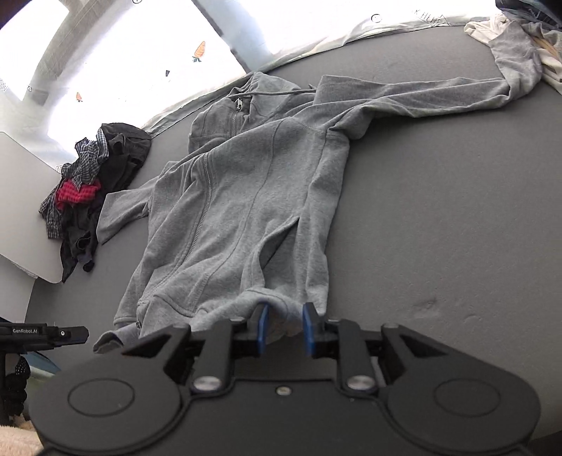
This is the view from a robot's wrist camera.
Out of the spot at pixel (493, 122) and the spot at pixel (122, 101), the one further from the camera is the spot at pixel (122, 101).
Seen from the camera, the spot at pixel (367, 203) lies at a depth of 26.7 centimeters.
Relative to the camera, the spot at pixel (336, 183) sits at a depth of 27.9 centimeters.
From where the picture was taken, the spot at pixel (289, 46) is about 50.5 centimeters away.
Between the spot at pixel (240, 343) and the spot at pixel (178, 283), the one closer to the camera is the spot at pixel (240, 343).
